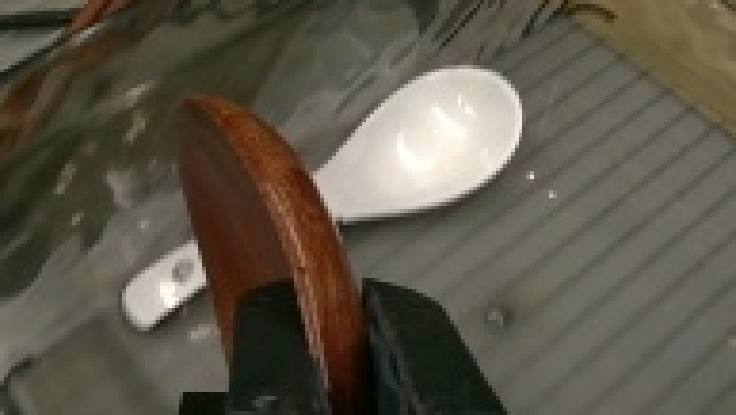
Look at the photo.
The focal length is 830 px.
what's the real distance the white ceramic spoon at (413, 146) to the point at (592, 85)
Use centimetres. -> About 8.2 centimeters
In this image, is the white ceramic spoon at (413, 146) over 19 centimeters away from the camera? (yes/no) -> Yes
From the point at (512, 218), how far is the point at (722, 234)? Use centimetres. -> About 6.5 centimeters
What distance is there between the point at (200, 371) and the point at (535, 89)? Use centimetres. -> About 15.6 centimeters
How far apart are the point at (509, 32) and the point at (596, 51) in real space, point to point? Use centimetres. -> About 3.4 centimeters
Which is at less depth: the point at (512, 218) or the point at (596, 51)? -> The point at (512, 218)
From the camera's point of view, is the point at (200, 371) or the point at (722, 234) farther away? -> The point at (722, 234)
